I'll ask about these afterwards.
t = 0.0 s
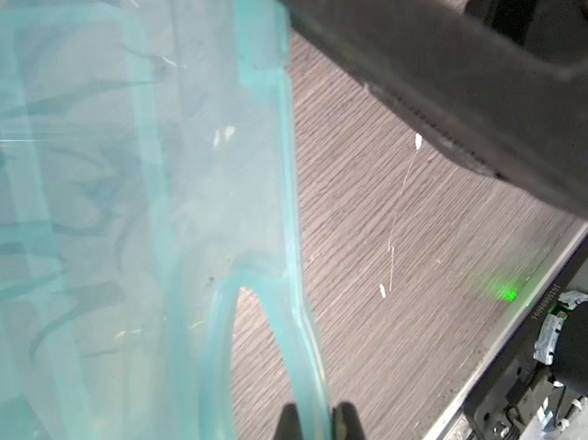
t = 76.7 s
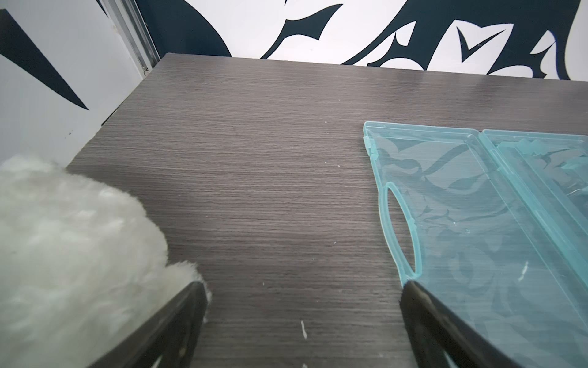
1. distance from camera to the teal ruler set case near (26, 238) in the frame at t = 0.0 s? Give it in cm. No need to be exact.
The teal ruler set case near (26, 238) in the frame at t = 0.0 s has a depth from the camera of 12 cm.
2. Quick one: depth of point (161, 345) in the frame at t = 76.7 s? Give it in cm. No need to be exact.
Relative to the camera, point (161, 345) in the frame at t = 76.7 s sits at a depth of 8 cm.
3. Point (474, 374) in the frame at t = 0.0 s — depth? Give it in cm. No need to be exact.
Point (474, 374) in the frame at t = 0.0 s appears at a camera distance of 27 cm.
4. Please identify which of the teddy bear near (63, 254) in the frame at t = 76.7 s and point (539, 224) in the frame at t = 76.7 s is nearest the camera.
Of point (539, 224) in the frame at t = 76.7 s and the teddy bear near (63, 254) in the frame at t = 76.7 s, the one nearer the lens is the teddy bear near (63, 254) in the frame at t = 76.7 s.
